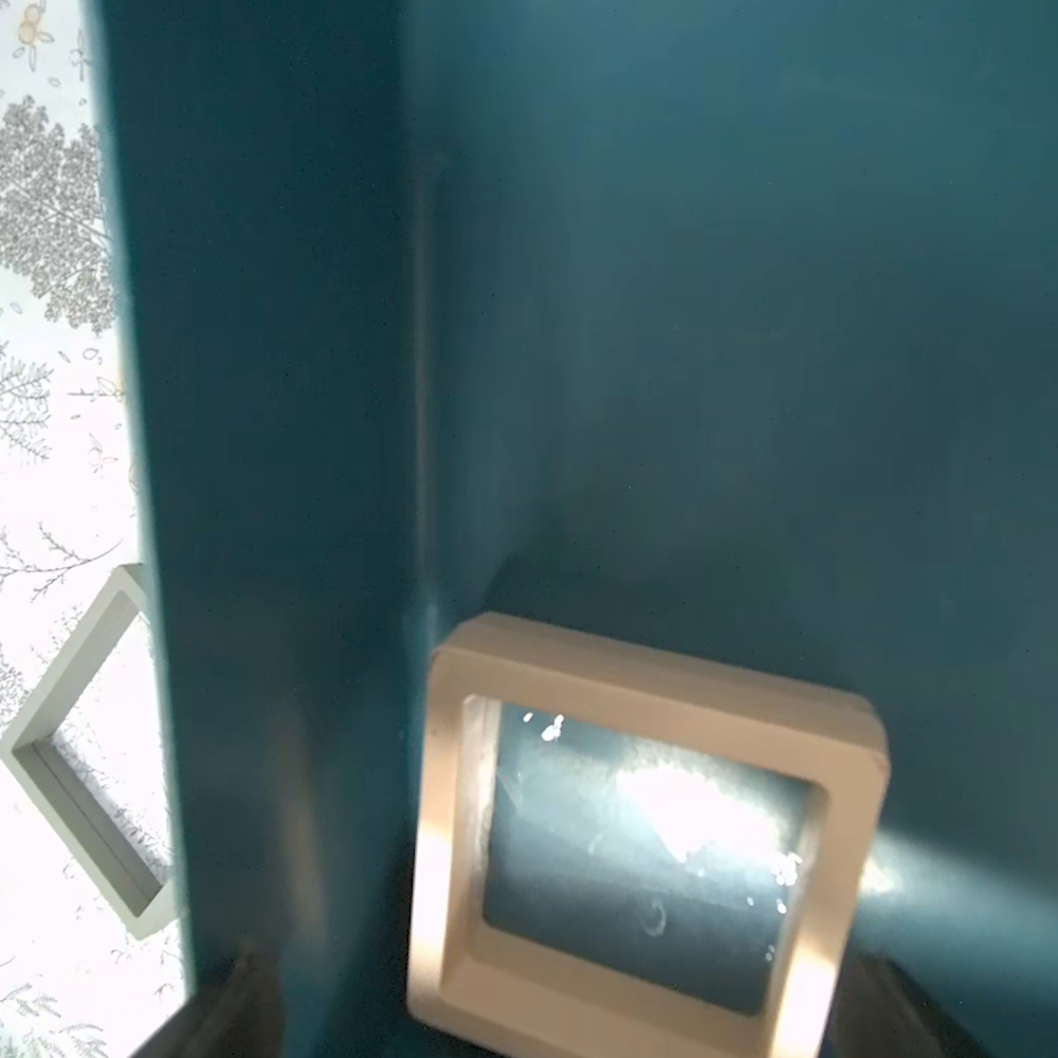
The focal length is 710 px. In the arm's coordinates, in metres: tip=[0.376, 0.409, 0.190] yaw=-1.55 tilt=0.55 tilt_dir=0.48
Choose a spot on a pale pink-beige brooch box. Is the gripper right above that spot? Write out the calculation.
Pale pink-beige brooch box: at (640, 891)
Where the gripper would land: (611, 892)
Error right in the image ≈ 0.005 m
Error up in the image ≈ 0.000 m
Image right, in the arm's axes = (cos(yaw), sin(yaw)) = (cos(-1.55), sin(-1.55)) = (0.021, -1.000)
Image up, in the arm's axes = (-sin(yaw), cos(yaw)) = (1.000, 0.021)
Move = error right · image right + error up · image up = 0.005 · (0.021, -1.000) + 0.000 · (1.000, 0.021) = (0.000, -0.005) m
New position = tip + move = (0.376, 0.409) + (0.000, -0.005) = (0.376, 0.404) m
Length of the move = √(0.000² + (-0.005)²) = 0.005 m
Lined up (within 0.02 m)? 0.005 < 0.02, so yes
